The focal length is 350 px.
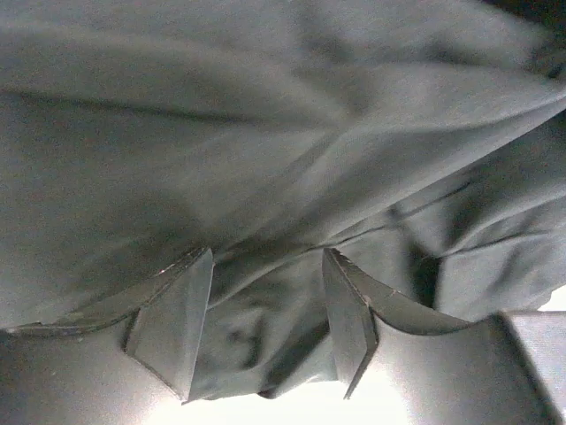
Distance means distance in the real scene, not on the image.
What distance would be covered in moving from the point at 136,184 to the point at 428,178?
114 millimetres

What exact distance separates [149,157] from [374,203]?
0.091m

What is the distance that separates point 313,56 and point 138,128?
6.6cm

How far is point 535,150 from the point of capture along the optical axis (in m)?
0.155

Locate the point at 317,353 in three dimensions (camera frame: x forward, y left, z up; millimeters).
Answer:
(179, -16, -70)

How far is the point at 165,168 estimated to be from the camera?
127 mm

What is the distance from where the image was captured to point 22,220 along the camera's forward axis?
0.124 m

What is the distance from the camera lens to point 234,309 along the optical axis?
16.5cm

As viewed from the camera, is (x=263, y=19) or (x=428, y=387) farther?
(x=263, y=19)

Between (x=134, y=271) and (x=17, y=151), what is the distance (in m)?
0.060

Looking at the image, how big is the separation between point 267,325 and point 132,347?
0.354 ft

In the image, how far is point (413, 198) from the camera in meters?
0.163

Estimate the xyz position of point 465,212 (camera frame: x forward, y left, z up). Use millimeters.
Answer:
(164, -86, 2)

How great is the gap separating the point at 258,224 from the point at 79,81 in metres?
0.081

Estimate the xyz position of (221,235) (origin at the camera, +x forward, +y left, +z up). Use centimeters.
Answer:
(14.5, 2.7, -0.8)

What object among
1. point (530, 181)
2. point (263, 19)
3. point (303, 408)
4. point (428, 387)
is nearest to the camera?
point (428, 387)

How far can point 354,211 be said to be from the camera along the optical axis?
0.149 metres

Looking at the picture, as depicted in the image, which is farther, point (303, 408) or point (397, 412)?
point (303, 408)

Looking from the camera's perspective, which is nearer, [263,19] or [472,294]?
[263,19]

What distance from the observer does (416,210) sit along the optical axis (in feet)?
0.545

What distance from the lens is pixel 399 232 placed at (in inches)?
6.75

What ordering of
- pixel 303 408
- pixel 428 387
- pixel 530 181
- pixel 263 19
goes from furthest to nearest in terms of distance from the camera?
pixel 303 408 > pixel 530 181 > pixel 263 19 > pixel 428 387

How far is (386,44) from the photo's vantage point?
117 mm
